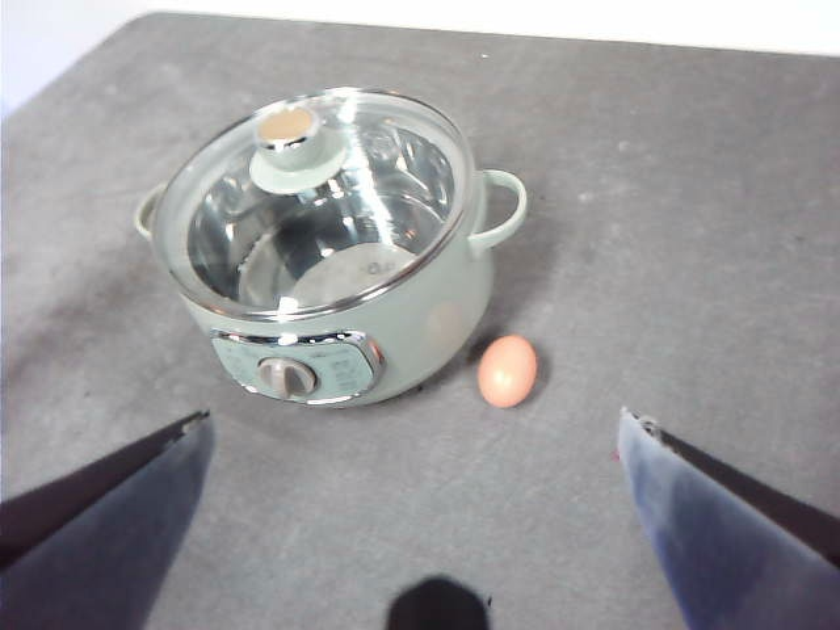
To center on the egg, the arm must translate right.
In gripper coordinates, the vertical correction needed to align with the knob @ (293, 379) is 4.4 in down.
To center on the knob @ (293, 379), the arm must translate left.
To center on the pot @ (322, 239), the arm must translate left.
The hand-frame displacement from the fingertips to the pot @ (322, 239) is 3.9 in left, 2.4 in down and 16.3 in forward.
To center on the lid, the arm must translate left.
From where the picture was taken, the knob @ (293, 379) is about 15.6 in away.
